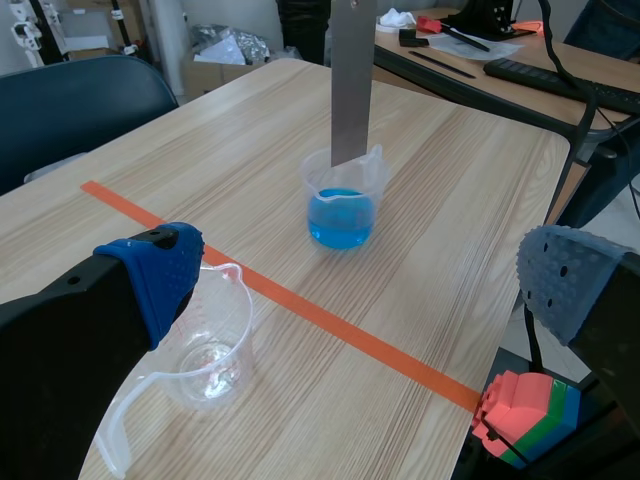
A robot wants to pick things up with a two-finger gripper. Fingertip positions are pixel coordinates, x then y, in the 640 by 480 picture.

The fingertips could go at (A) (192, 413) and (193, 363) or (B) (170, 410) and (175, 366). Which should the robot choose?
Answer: A

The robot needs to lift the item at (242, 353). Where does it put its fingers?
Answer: [[213, 335], [245, 395]]

